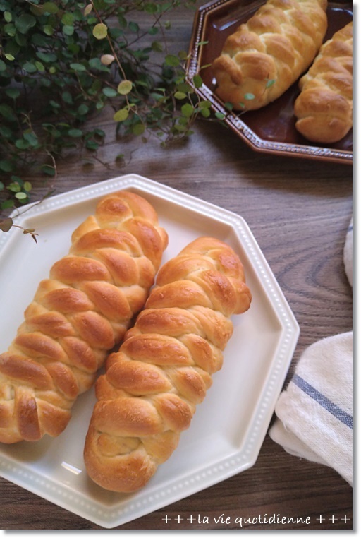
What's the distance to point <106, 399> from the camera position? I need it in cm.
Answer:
40.0
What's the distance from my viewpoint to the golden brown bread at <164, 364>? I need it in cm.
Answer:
39.6
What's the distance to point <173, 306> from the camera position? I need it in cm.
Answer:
41.6
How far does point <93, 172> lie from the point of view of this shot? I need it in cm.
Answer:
51.7
